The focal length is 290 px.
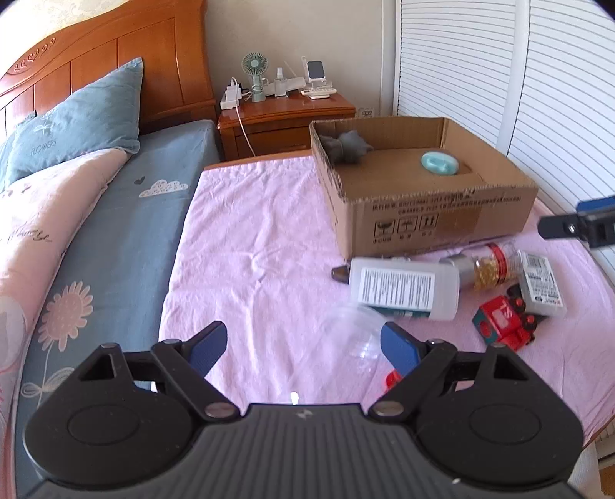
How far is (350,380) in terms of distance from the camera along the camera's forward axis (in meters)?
0.208

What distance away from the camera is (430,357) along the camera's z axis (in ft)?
0.267

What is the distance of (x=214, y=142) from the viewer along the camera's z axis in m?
0.886

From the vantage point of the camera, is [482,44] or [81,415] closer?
[81,415]

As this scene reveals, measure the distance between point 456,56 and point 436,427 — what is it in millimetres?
1065

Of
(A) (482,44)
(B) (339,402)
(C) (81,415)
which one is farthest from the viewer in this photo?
(A) (482,44)

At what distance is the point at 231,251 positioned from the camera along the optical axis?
1.048 ft

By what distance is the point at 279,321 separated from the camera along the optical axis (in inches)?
9.93

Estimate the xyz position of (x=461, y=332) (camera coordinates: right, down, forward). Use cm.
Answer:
(14.2, 6.7, 22.4)

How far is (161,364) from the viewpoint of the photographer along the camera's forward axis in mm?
79

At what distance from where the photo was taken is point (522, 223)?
11.24 inches

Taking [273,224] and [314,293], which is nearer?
[314,293]

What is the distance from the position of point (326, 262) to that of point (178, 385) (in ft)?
0.787

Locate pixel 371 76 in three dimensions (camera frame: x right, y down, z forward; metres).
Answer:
(0.328, -0.881, 1.158)

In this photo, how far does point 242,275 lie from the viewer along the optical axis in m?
0.294

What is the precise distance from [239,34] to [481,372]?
1.344 meters

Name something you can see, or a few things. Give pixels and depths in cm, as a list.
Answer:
- white labelled bottle (403, 288): 19.5 cm
- pink cloth (250, 249): 31.8 cm

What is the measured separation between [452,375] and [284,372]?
160 millimetres
